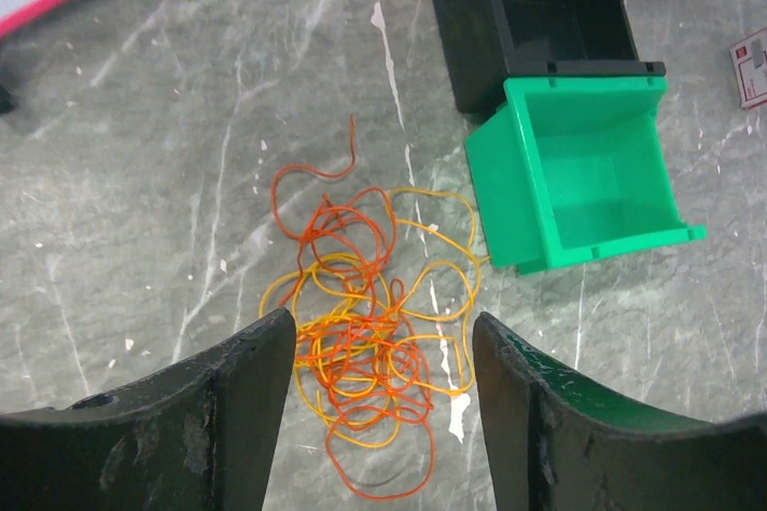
**I want to know the distance between the gripper fingertips and the adjoining green bin at pixel (575, 199).
[A] 16.5 cm
[B] 29.3 cm**
B

**I want to know the distance between the gripper fingertips and the black bin at pixel (508, 38).
[A] 10.5 cm
[B] 21.9 cm**
B

